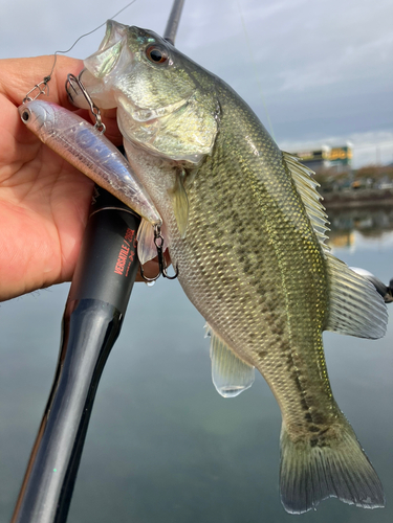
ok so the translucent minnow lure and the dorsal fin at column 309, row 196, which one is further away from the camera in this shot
the dorsal fin
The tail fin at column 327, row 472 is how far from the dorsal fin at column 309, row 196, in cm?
approximately 12.7 cm
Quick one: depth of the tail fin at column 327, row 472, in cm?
approximately 21.2 cm
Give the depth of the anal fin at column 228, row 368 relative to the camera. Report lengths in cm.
approximately 22.2 cm
